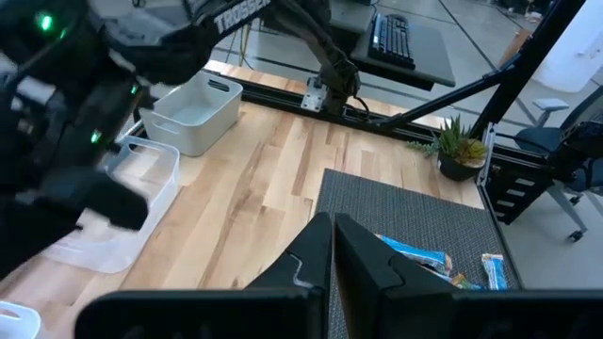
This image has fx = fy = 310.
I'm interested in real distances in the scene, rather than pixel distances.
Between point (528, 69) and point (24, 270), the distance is 921 mm.
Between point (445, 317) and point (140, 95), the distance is 320 mm.
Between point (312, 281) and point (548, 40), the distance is 752 mm.
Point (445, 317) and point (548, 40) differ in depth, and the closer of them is point (445, 317).
